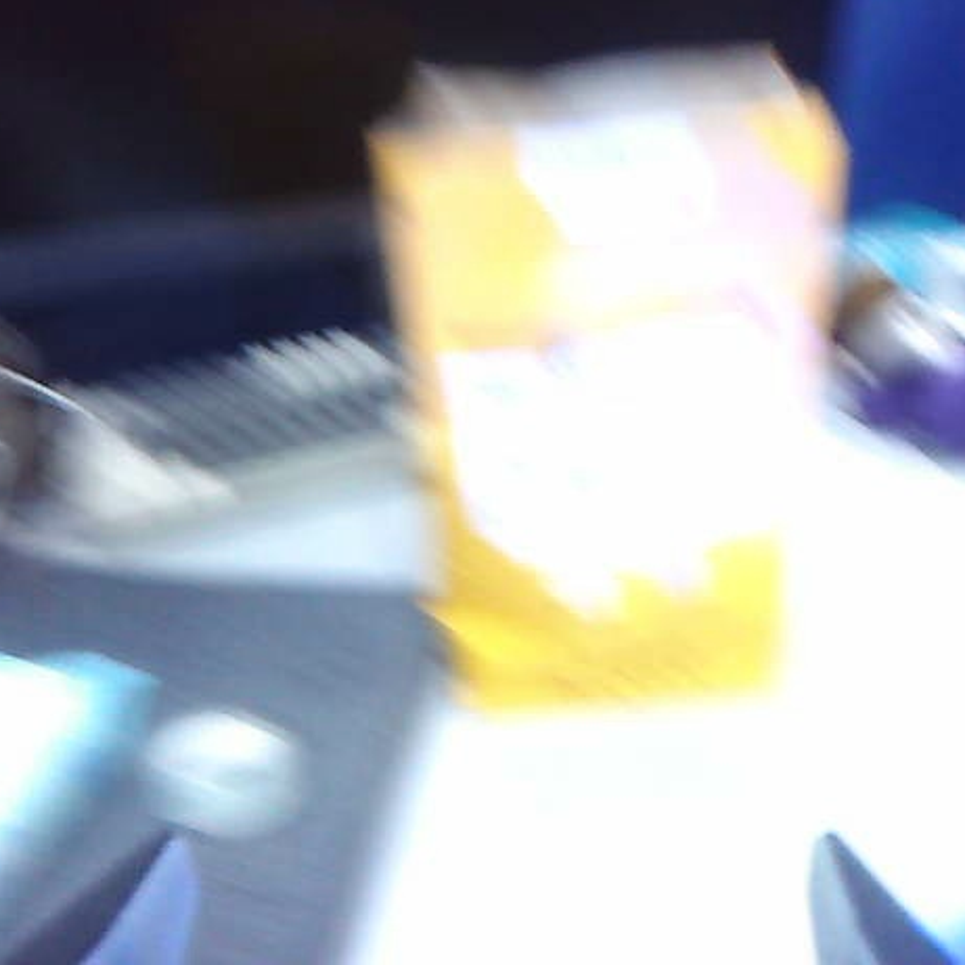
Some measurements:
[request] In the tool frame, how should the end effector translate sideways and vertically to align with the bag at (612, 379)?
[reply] right 1.6 cm; down 6.1 cm
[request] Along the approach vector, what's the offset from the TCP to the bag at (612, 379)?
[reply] 25.3 cm
